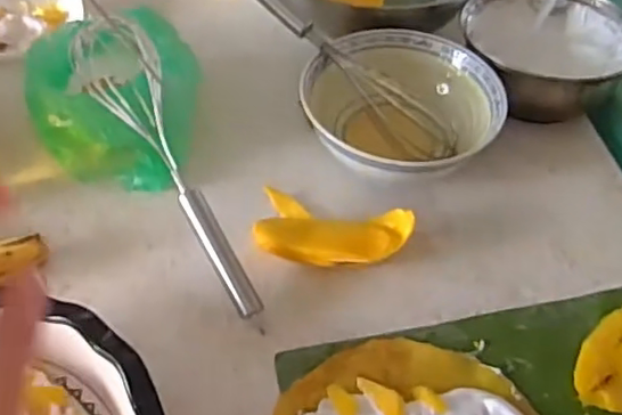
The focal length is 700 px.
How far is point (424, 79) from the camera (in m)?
0.589
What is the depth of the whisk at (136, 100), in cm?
53.7
